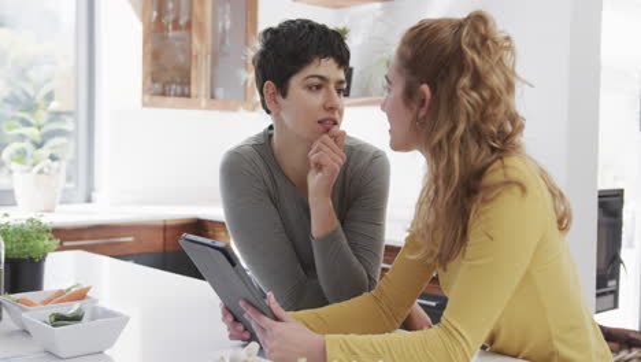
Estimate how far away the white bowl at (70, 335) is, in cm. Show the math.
Endpoints: (26, 328), (129, 318)
Actual size ≈ 19.5 cm
Size in the image = √((129 − 26)² + (328 − 318)²) = 103 px
Focal length ≈ 740 px
Depth = focal length × actual size / size in the image = 740 × 19.5 / 103 = 140.1 cm
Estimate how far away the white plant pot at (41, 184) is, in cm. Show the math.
Endpoints: (12, 183), (64, 183)
Actual size ≈ 27.8 cm
Size in the image = 64 − 12 = 52 px
Depth = focal length × actual size / size in the image = 740 × 27.8 / 52 = 395.6 cm
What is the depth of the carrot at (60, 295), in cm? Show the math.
Endpoints: (41, 304), (78, 283)
Actual size ≈ 9.3 cm
Size in the image = √((78 − 41)² + (304 − 283)²) = 43 px
Depth = focal length × actual size / size in the image = 740 × 9.3 / 43 = 160.0 cm
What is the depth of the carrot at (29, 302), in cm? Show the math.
Endpoints: (18, 298), (37, 306)
Actual size ≈ 4.2 cm
Size in the image = √((37 − 18)² + (306 − 298)²) = 21 px
Depth = focal length × actual size / size in the image = 740 × 4.2 / 21 = 148.0 cm
